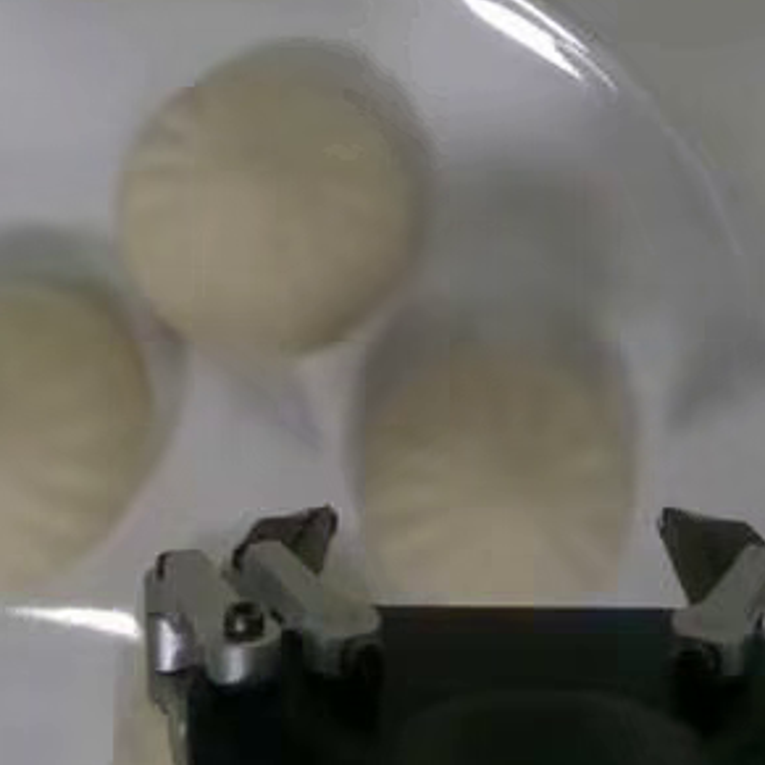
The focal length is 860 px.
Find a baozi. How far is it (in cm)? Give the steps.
Position in the image: (490, 463)
Edge pixels: (361, 469), (634, 469)
Size in the image = 634 - 361 = 273 px
Actual size ~ 8.3 cm
Distance from the camera = focal length * actual size / size in the image = 860 * 8.3 / 273 = 26.1 cm
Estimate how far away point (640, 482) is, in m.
0.27
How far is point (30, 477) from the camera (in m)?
0.22
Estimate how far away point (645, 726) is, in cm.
12.9
